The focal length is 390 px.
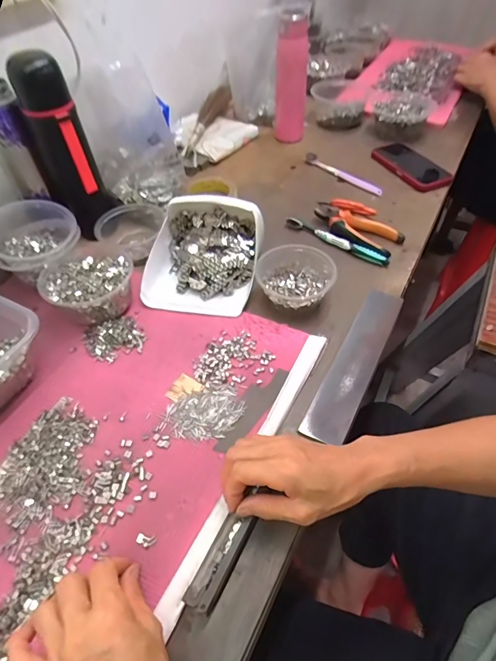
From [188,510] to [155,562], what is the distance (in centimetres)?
5.0

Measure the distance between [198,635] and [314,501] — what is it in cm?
14.6

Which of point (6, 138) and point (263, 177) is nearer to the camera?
point (6, 138)

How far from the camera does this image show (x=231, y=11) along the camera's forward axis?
2.597 feet

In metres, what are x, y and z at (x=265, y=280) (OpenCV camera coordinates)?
(0.025, -0.070, 0.563)

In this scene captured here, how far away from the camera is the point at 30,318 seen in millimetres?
444

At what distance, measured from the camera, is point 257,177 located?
0.78 metres

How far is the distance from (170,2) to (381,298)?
751 millimetres

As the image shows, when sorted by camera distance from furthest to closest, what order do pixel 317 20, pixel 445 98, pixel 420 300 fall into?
pixel 420 300, pixel 317 20, pixel 445 98

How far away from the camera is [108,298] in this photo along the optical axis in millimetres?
499

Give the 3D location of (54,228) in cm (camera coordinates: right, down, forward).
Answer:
(-28.6, -14.9, 59.8)

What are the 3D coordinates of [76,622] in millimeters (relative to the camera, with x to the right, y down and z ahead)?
(-117, 199, 268)

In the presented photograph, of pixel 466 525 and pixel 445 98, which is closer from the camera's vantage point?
pixel 466 525

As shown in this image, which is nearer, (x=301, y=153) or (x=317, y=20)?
(x=301, y=153)

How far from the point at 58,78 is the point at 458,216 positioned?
1.49 meters

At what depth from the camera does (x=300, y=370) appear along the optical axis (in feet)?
1.53

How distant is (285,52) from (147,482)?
81.6 cm

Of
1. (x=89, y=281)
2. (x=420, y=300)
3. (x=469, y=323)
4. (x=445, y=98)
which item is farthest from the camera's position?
(x=420, y=300)

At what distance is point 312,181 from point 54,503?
702 millimetres

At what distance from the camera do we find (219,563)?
1.075 feet

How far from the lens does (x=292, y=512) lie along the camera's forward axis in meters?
0.32

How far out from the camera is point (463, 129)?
0.91 m

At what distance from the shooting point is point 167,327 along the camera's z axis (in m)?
0.53
